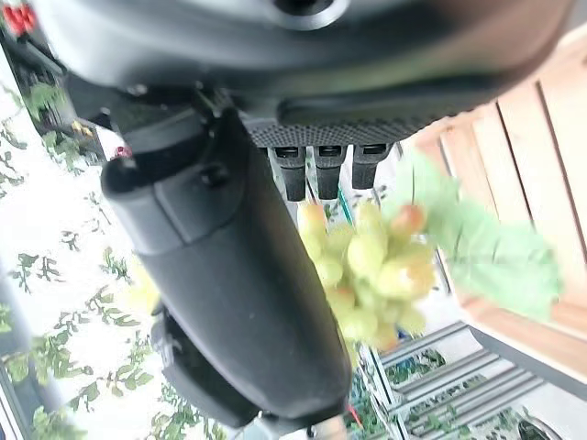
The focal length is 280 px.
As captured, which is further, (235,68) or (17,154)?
(17,154)

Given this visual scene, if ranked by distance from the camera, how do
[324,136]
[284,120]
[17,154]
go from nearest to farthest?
1. [284,120]
2. [324,136]
3. [17,154]

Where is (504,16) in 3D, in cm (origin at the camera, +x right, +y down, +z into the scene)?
(3.2, -3.3, 4.2)

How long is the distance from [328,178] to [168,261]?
0.400 feet

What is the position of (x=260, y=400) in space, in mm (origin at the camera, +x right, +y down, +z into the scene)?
(-10, 51, 83)

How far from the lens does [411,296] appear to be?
163 millimetres

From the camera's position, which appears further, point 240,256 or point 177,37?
point 240,256

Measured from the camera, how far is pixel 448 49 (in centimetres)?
4.5

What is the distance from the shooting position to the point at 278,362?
0.08 metres

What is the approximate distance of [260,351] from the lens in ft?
0.25

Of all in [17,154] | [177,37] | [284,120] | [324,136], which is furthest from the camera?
[17,154]

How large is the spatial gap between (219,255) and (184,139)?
2.5cm

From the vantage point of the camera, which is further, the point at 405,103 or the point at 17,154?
the point at 17,154

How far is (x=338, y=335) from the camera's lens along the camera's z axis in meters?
0.10

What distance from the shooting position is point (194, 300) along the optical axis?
6.6 centimetres

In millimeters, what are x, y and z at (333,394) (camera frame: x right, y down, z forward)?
(14, 55, 94)

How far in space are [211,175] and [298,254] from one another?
3.2 centimetres

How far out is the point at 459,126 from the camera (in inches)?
18.40

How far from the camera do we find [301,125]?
6.5 centimetres

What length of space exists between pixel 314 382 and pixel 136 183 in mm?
75

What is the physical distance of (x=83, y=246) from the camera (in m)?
0.95
